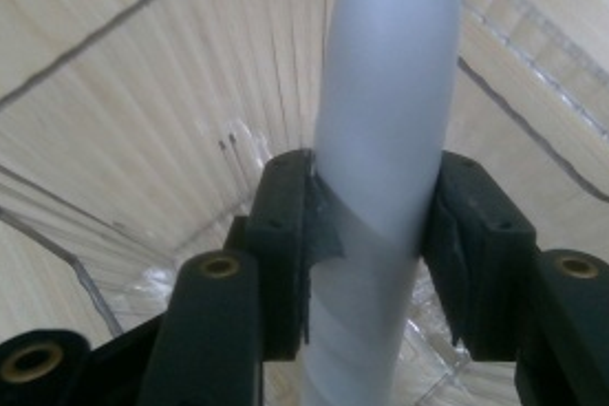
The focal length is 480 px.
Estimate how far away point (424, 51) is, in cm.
8.0
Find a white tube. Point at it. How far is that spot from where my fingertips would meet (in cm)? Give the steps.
Where the fingertips would meet: pixel (361, 184), depth: about 11.2 cm
White tube: pixel (391, 58), depth: about 7.9 cm
Ahead = object depth - fingertip depth = 7.9 - 11.2 = -3.3 cm
Right of the fingertips: about 0.2 cm
Down from the fingertips: about -2.3 cm
Total distance = sqrt(ahead^2 + right^2 + down^2) = sqrt((-3.3)^2 + 0.2^2 + (-2.3)^2) = 4.0 cm
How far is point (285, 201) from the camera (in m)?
0.080
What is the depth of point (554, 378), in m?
0.066
